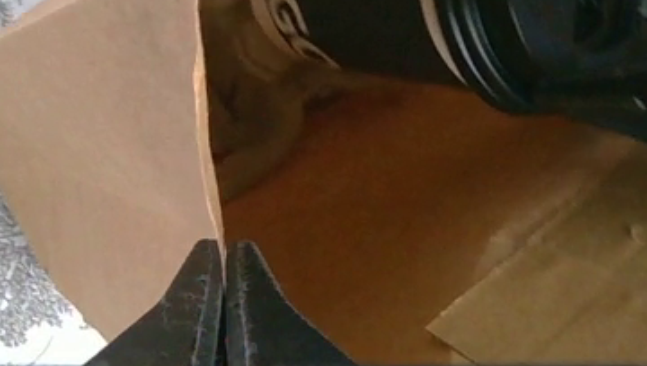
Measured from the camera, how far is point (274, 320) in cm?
10.1

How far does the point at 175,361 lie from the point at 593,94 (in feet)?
0.45

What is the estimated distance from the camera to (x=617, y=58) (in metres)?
0.22

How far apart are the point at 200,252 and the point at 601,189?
116mm

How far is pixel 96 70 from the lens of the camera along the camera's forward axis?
16.3 centimetres

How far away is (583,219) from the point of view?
197 millimetres

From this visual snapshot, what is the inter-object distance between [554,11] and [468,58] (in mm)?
24

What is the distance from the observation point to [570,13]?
207 millimetres

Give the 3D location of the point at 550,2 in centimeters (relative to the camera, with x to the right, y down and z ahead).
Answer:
(5.7, -4.6, 20.3)

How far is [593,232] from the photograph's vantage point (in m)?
0.19

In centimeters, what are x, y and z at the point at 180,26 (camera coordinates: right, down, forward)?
(-2.4, -2.7, 12.8)

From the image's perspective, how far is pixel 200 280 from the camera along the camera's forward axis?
0.12 meters

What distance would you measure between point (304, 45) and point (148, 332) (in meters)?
0.20

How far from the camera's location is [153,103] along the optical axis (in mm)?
147

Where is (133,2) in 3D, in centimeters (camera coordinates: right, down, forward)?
(-3.5, -3.3, 13.8)

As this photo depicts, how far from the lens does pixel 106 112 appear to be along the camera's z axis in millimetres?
167
